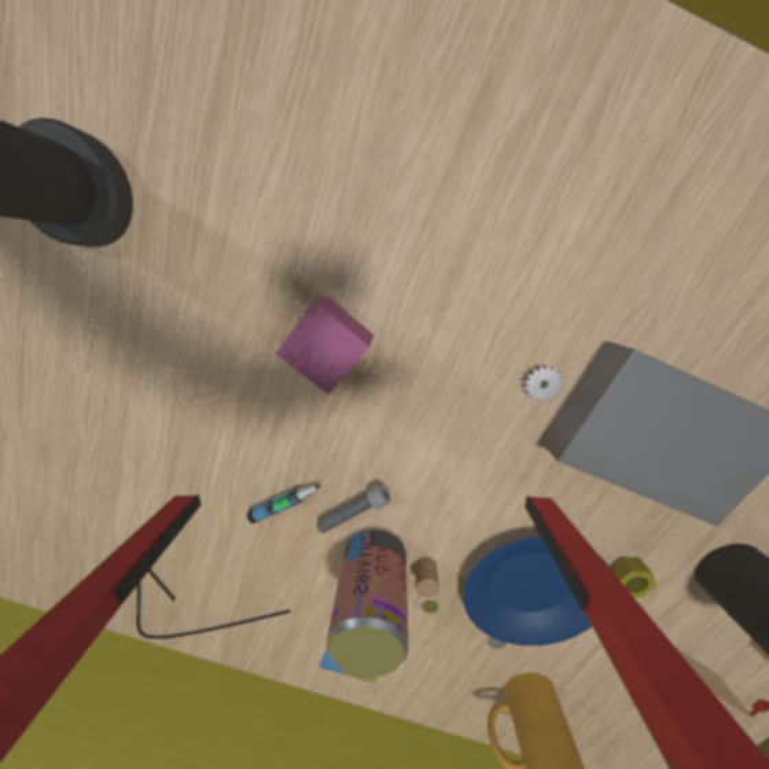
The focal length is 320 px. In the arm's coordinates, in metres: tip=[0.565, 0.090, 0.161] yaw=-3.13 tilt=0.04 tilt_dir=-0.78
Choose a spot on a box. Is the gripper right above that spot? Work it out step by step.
Box: pixel (662, 434)
Where the gripper would land: (386, 354)
Offset right in the image ≈ 0.243 m
Offset up in the image ≈ -0.062 m
Image right, in the arm's axes = (cos(yaw), sin(yaw)) = (cos(-3.13), sin(-3.13)) = (-1.000, -0.012)
Image up, in the arm's axes = (-sin(yaw), cos(yaw)) = (0.012, -1.000)
Move = offset right × image right + offset up × image up = 0.243 × (-1.000, -0.012) + (-0.062) × (0.012, -1.000) = (-0.244, 0.059) m
Goal = tip + move = (0.565, 0.090) + (-0.244, 0.059) = (0.321, 0.149) m
Distance to move = √((-0.244)² + 0.059²) = 0.251 m
Lined up (within 0.02 m)? 0.251 ≥ 0.02, so no
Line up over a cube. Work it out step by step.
Cube: pixel (326, 343)
Where the gripper would land: (386, 354)
Offset right in the image ≈ -0.045 m
Offset up in the image ≈ 0.021 m
Image right, in the arm's axes = (cos(yaw), sin(yaw)) = (cos(-3.13), sin(-3.13)) = (-1.000, -0.012)
Image up, in the arm's axes = (-sin(yaw), cos(yaw)) = (0.012, -1.000)
Move = offset right × image right + offset up × image up = -0.045 × (-1.000, -0.012) + 0.021 × (0.012, -1.000) = (0.045, -0.020) m
Goal = tip + move = (0.565, 0.090) + (0.045, -0.020) = (0.610, 0.070) m
Distance to move = √(0.045² + (-0.020)²) = 0.049 m
Lined up already (within 0.02 m)? 0.049 ≥ 0.02, so no
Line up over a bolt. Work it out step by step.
Bolt: pixel (356, 507)
Where the gripper would land: (386, 354)
Offset right in the image ≈ -0.032 m
Offset up in the image ≈ -0.165 m
Image right, in the arm's axes = (cos(yaw), sin(yaw)) = (cos(-3.13), sin(-3.13)) = (-1.000, -0.012)
Image up, in the arm's axes = (-sin(yaw), cos(yaw)) = (0.012, -1.000)
Move = offset right × image right + offset up × image up = -0.032 × (-1.000, -0.012) + (-0.165) × (0.012, -1.000) = (0.030, 0.165) m
Goal = tip + move = (0.565, 0.090) + (0.030, 0.165) = (0.595, 0.255) m
Distance to move = √(0.030² + 0.165²) = 0.168 m
Lined up already (within 0.02 m)? 0.168 ≥ 0.02, so no
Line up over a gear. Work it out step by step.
Gear: pixel (545, 386)
Where the gripper would land: (386, 354)
Offset right in the image ≈ 0.151 m
Offset up in the image ≈ -0.029 m
Image right, in the arm's axes = (cos(yaw), sin(yaw)) = (cos(-3.13), sin(-3.13)) = (-1.000, -0.012)
Image up, in the arm's axes = (-sin(yaw), cos(yaw)) = (0.012, -1.000)
Move = offset right × image right + offset up × image up = 0.151 × (-1.000, -0.012) + (-0.029) × (0.012, -1.000) = (-0.151, 0.027) m
Goal = tip + move = (0.565, 0.090) + (-0.151, 0.027) = (0.414, 0.117) m
Distance to move = √((-0.151)² + 0.027²) = 0.153 m
Lined up already (within 0.02 m)? 0.153 ≥ 0.02, so no
